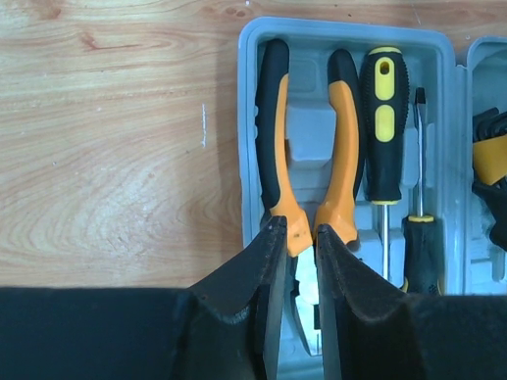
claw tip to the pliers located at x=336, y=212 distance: 2.0 inches.
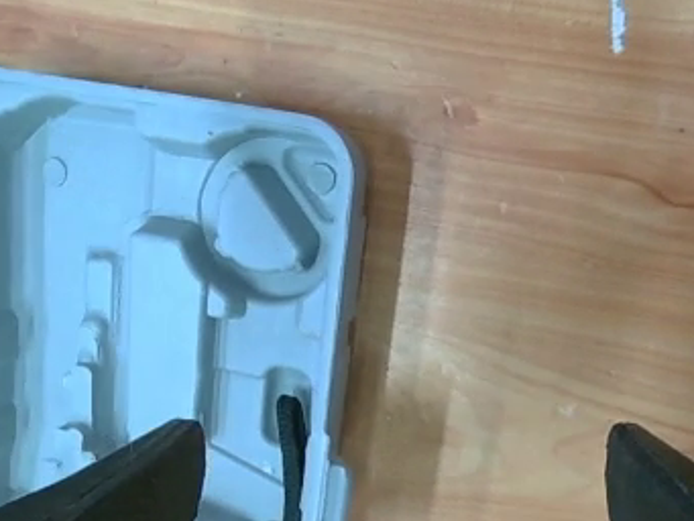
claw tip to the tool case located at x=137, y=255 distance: 4.6 inches.
